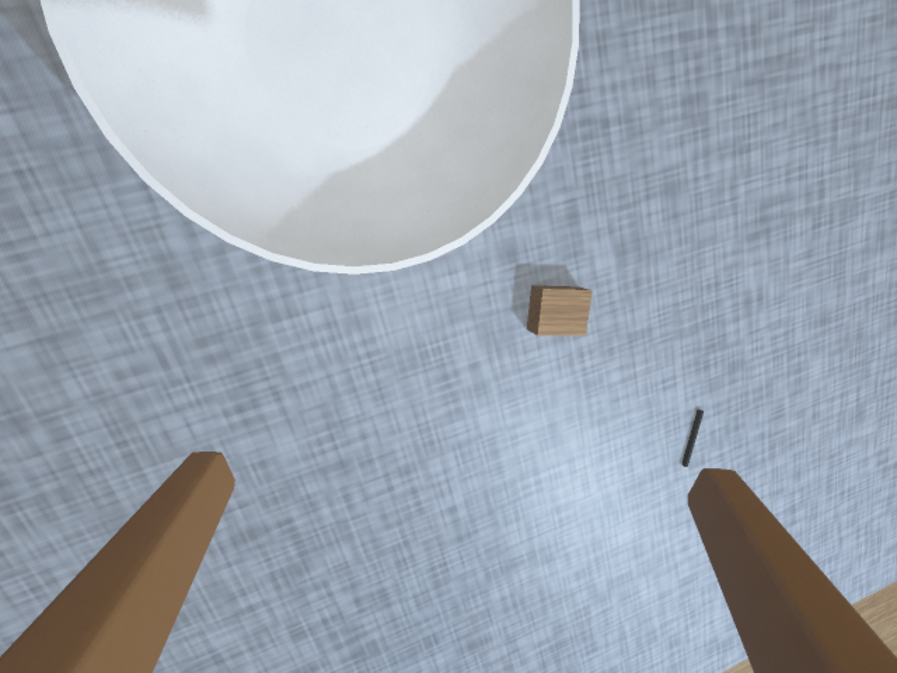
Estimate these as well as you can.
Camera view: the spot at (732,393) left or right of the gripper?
right
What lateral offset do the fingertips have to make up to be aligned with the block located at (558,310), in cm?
right by 5.2 centimetres
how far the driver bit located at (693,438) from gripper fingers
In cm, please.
25.9 centimetres
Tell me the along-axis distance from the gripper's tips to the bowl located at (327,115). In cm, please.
14.9 centimetres
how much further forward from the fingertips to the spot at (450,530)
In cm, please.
8.4 centimetres
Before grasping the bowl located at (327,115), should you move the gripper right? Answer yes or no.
no
